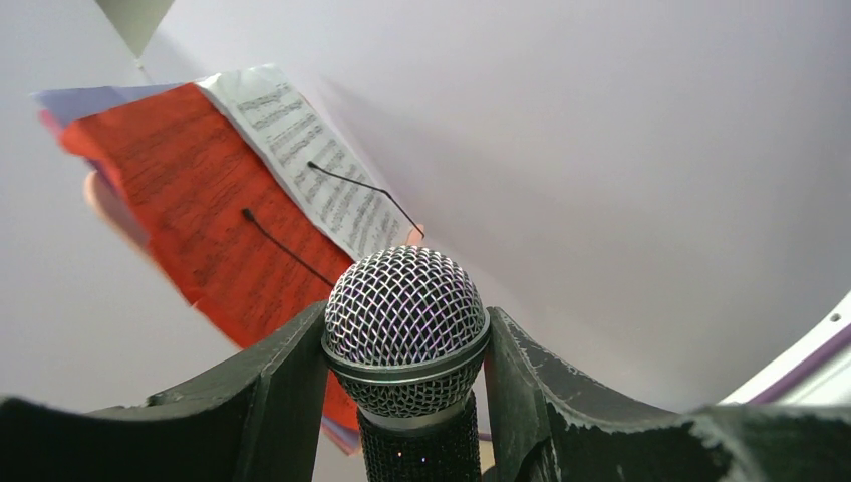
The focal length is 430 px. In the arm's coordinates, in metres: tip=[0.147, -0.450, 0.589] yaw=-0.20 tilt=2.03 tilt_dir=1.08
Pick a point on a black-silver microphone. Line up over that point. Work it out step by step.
Black-silver microphone: pixel (405, 315)
Spot straight below the gripper: (409, 314)
Gap right in the image ≈ 0.007 m
Gap up in the image ≈ -0.024 m
Image right, in the arm's axes = (cos(yaw), sin(yaw)) = (cos(-0.20), sin(-0.20)) = (0.980, -0.199)
Image up, in the arm's axes = (-sin(yaw), cos(yaw)) = (0.199, 0.980)
Move = gap right · image right + gap up · image up = 0.007 · (0.980, -0.199) + (-0.024) · (0.199, 0.980) = (0.002, -0.025) m
Goal = tip + move = (0.147, -0.450) + (0.002, -0.025) = (0.149, -0.475) m
Length of the move = √(0.002² + (-0.025)²) = 0.025 m
Lined up before the move (within 0.02 m)? 0.025 ≥ 0.02, so no
